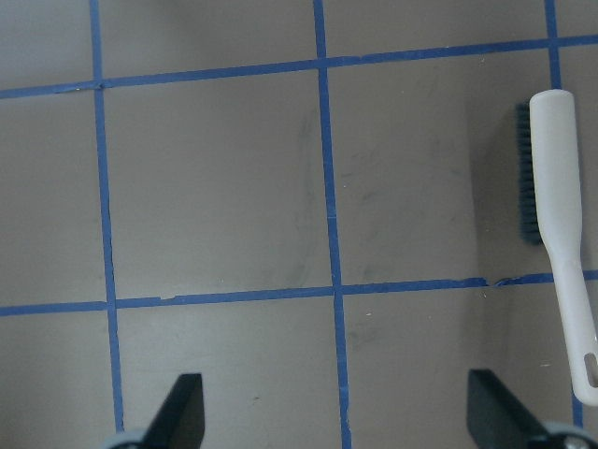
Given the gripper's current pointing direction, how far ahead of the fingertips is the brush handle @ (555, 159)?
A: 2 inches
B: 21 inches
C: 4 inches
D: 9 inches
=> D
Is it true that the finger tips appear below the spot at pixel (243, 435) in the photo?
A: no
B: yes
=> A
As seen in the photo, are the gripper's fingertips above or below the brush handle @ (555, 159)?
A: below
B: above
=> A
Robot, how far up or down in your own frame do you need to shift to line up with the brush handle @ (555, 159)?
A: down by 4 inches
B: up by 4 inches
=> B
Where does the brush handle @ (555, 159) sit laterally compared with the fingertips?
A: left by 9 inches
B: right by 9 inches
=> B
